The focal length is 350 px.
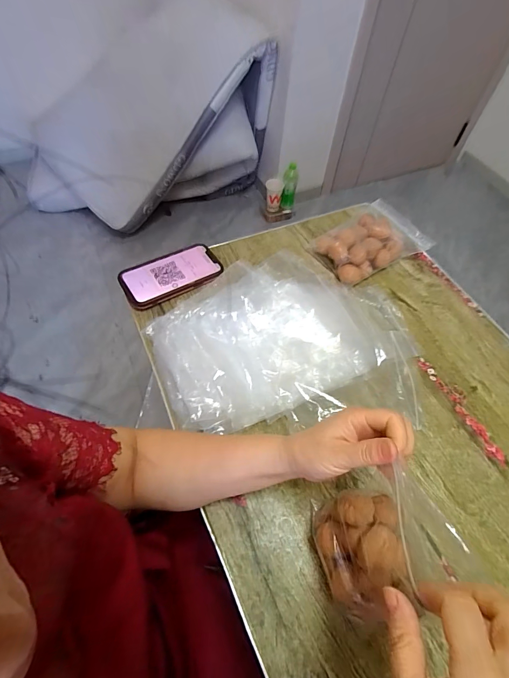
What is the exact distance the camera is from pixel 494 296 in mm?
1528

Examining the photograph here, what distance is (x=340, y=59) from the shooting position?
1.247 m

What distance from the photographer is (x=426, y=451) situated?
1.488ft

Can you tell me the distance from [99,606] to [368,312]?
1.557 ft

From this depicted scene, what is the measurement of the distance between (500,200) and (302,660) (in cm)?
204.2

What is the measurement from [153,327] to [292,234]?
0.322 m

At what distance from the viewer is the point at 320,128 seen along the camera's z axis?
1437 mm

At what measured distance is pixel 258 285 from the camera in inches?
20.89

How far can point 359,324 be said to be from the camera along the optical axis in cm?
51.7

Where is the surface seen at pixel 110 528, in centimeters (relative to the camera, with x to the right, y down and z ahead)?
(-11.9, 15.7, 29.1)

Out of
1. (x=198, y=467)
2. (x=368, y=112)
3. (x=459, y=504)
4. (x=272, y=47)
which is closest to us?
(x=198, y=467)

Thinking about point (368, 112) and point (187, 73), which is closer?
point (187, 73)

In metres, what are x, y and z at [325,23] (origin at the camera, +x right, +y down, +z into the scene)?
(0.233, -1.028, 1.144)

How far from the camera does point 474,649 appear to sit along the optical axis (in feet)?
0.607

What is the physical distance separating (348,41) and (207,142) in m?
0.580

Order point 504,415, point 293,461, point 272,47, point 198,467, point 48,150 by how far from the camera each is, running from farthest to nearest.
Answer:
point 48,150, point 272,47, point 504,415, point 198,467, point 293,461

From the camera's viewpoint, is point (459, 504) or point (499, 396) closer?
point (459, 504)

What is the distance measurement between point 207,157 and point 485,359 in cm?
123.8

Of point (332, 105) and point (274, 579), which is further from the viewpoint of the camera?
point (332, 105)

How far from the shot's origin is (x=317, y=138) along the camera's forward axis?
4.790ft

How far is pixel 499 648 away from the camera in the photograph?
19.6 cm

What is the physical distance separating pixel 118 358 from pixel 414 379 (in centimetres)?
92.6

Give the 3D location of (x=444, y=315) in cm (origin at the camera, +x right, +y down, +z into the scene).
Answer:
(30.9, -3.9, 57.1)
